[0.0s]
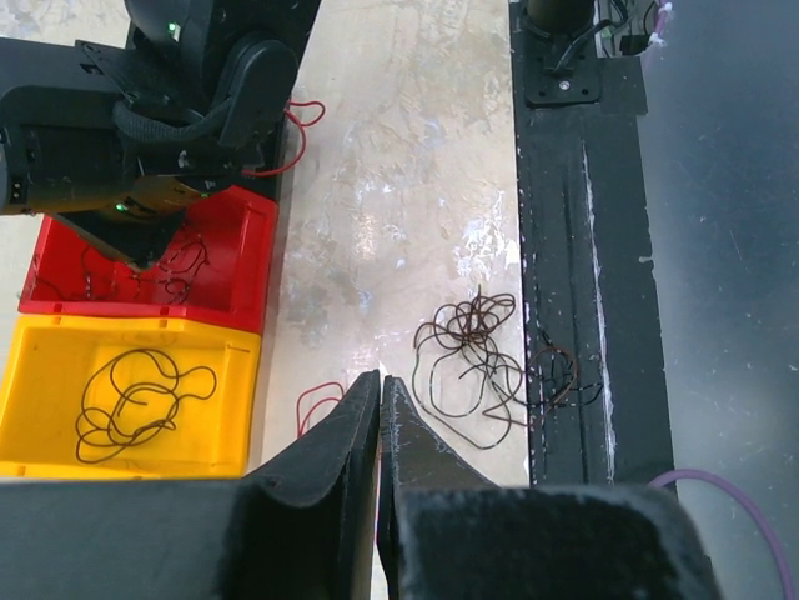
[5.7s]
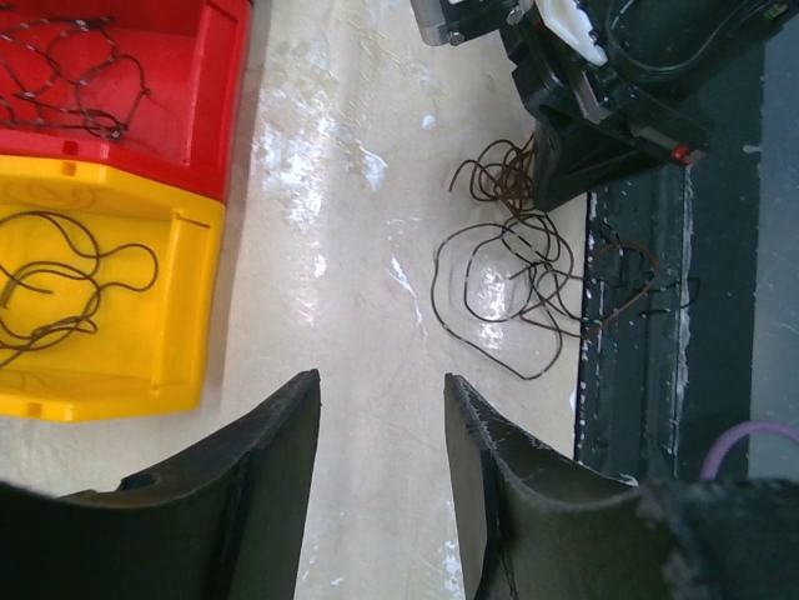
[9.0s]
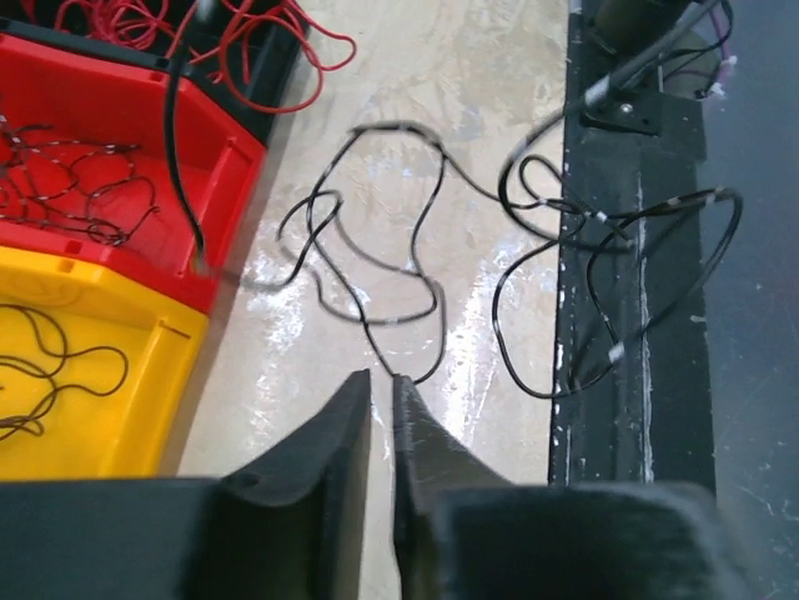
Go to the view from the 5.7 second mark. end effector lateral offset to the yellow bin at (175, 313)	Left 4.6 inches.
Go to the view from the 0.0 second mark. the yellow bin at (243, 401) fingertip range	11.0 inches.
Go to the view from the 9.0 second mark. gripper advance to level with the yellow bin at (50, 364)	3.3 inches.
